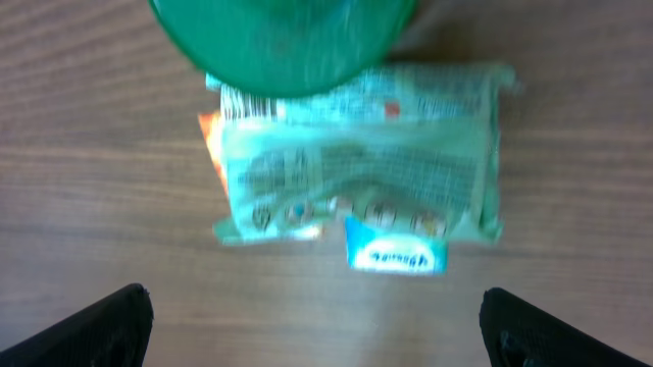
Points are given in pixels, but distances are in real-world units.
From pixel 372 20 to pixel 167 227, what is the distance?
0.224 meters

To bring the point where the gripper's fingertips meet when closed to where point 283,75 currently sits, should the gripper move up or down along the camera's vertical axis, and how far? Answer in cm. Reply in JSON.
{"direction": "up", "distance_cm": 6.1}

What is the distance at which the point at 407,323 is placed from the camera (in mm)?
236

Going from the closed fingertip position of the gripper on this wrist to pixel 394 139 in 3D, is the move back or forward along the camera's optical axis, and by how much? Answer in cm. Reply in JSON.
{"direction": "forward", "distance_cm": 3.2}

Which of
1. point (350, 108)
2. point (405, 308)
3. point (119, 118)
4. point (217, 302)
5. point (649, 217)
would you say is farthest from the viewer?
point (217, 302)

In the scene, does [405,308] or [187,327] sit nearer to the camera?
[405,308]

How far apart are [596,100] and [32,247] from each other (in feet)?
1.402

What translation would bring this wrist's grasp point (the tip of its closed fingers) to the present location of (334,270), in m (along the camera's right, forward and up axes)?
(0.007, 0.132, -0.026)

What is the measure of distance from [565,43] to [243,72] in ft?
0.435

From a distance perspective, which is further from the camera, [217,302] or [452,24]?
[217,302]

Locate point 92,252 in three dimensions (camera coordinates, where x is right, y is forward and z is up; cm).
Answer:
(-19.9, 28.2, -6.1)

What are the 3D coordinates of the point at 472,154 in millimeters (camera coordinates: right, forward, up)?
(56, 124, 10)

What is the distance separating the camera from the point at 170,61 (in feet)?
0.583

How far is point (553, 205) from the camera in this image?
168 mm

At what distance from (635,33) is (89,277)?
16.07 inches

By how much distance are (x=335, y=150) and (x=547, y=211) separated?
0.121m

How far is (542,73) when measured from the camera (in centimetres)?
14.0

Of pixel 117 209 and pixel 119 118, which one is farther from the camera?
pixel 117 209

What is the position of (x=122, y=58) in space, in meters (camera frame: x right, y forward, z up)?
(-0.112, 0.184, 0.069)

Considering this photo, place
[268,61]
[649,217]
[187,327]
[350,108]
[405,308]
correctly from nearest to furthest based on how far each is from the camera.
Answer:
[268,61] < [350,108] < [649,217] < [405,308] < [187,327]

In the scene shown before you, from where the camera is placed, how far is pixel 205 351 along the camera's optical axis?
1.056 ft

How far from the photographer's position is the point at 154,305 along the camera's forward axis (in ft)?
0.987

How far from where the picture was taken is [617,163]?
0.496ft

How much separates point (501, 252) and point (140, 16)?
23.4cm

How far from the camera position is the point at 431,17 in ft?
0.459

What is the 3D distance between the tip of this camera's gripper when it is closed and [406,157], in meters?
0.064

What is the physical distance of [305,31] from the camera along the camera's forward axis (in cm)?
7.6
